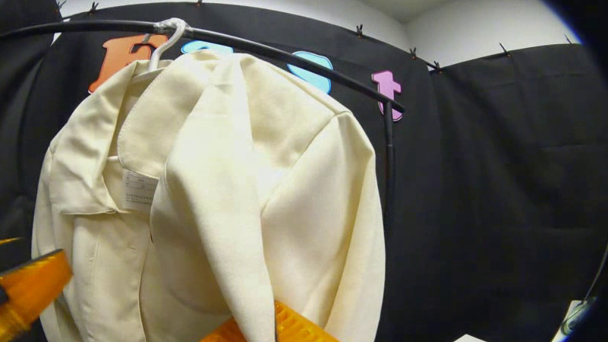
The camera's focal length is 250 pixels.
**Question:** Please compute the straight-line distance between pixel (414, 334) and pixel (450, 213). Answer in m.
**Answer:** 0.800 m.

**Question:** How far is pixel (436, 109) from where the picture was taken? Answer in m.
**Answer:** 1.197 m.

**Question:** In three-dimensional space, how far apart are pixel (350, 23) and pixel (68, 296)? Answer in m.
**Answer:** 2.401 m.

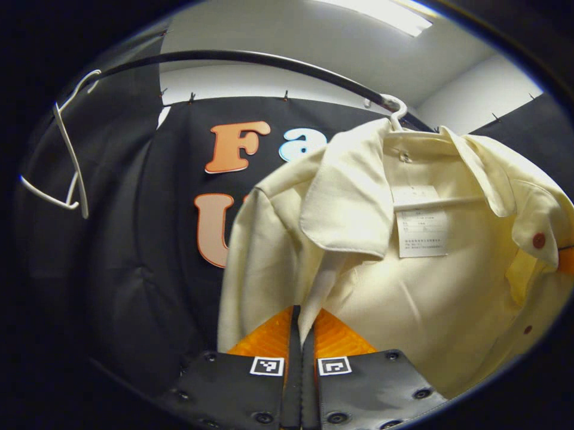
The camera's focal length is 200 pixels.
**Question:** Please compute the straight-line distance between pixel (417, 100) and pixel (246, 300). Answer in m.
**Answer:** 2.938 m.

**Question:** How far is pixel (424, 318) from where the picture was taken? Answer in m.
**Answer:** 0.122 m.

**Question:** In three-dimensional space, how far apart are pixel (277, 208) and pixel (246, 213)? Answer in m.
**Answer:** 0.034 m.

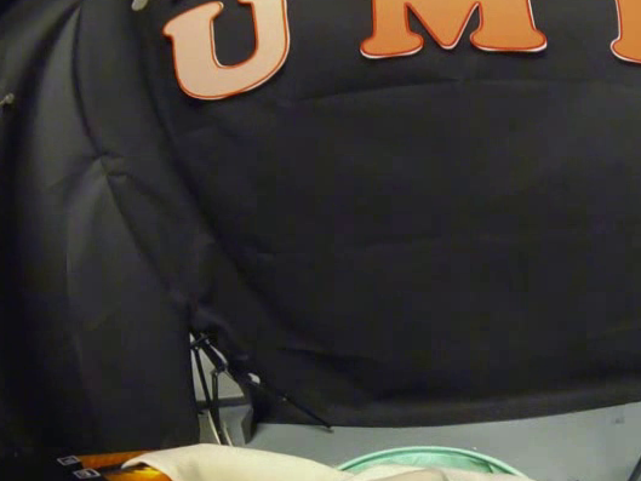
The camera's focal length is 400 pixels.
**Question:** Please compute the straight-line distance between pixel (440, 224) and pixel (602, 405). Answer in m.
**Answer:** 0.808 m.

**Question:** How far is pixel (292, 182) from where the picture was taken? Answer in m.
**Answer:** 0.839 m.

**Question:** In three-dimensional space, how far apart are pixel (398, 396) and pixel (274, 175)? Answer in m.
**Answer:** 0.770 m.

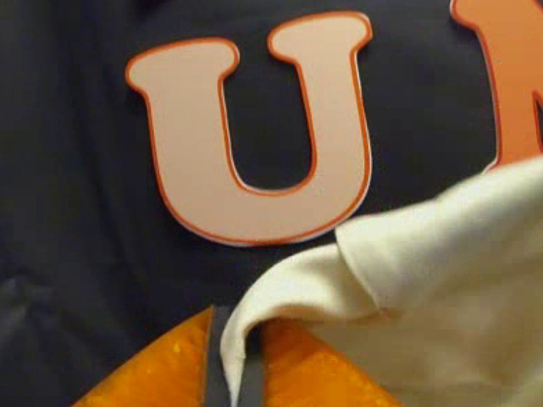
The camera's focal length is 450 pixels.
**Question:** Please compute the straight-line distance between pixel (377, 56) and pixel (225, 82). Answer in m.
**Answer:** 0.206 m.

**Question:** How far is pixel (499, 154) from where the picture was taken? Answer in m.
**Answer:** 0.509 m.

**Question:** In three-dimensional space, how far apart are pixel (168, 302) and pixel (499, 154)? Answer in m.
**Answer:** 0.501 m.

